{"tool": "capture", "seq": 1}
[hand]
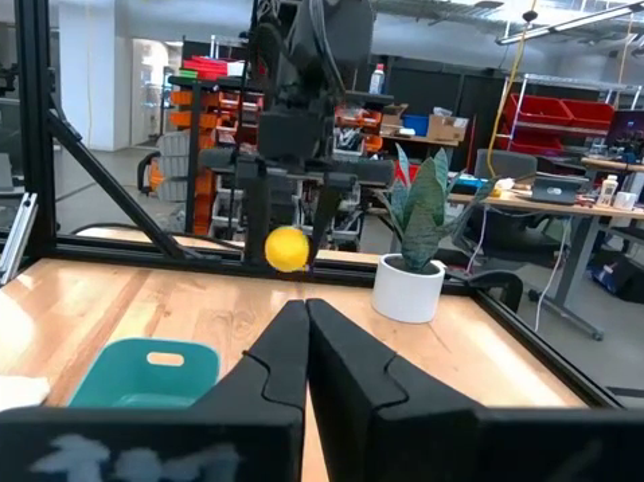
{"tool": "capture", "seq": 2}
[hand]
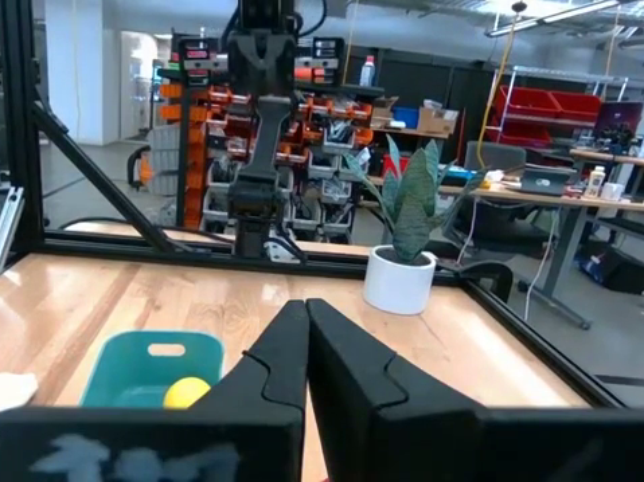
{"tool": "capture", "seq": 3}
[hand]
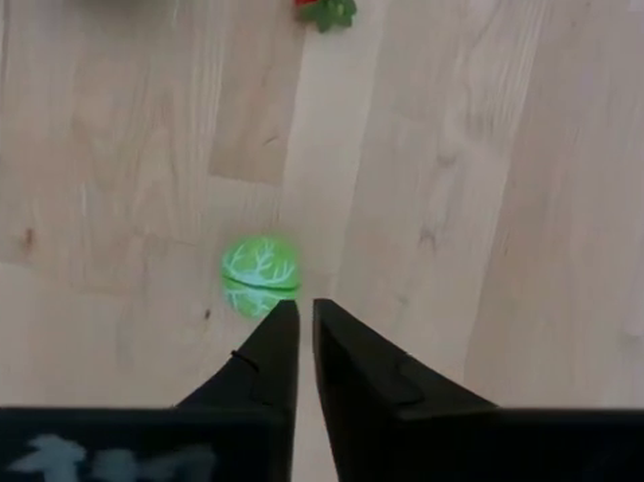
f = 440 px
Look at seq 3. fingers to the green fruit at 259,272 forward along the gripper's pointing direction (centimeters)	13.3
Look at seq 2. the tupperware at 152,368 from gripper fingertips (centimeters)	32.9
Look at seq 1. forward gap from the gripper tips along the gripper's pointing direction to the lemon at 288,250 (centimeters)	27.4
